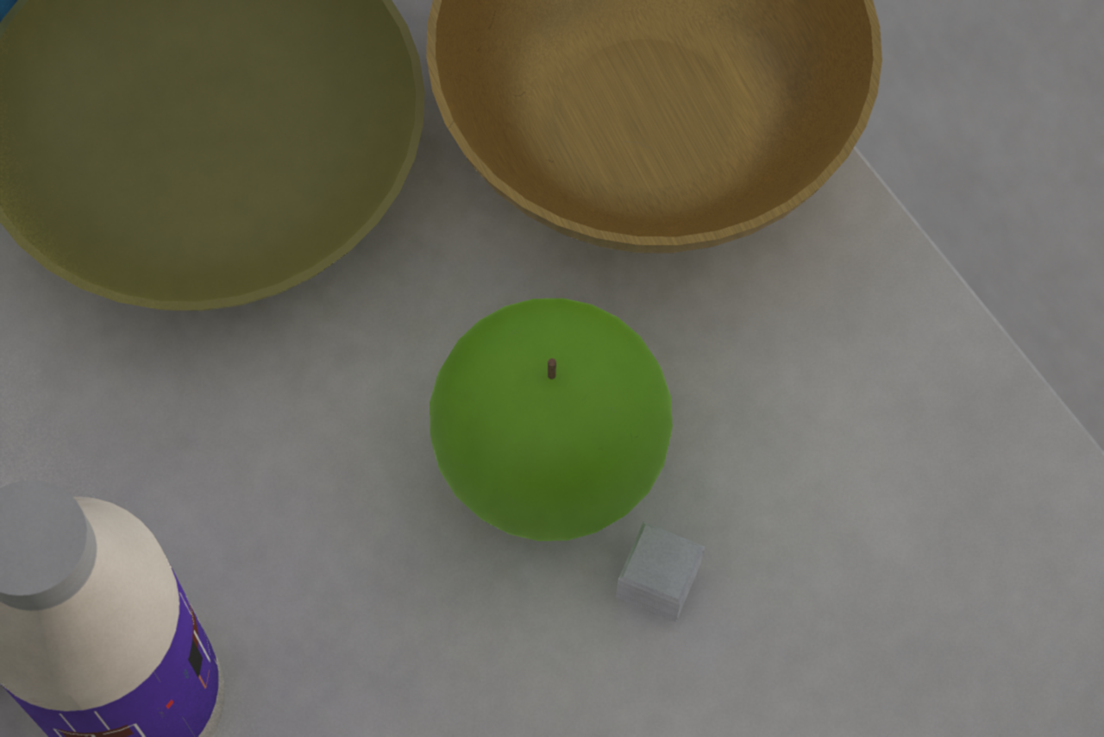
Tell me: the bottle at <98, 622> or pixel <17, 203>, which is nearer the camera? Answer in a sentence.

I'd say the bottle at <98, 622>.

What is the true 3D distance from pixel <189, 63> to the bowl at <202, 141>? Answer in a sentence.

That's roughly 0.032 meters.

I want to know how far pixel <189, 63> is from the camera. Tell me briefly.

Roughly 0.751 meters from the viewpoint.

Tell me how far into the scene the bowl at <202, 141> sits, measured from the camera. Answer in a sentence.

I'd say 0.738 meters.

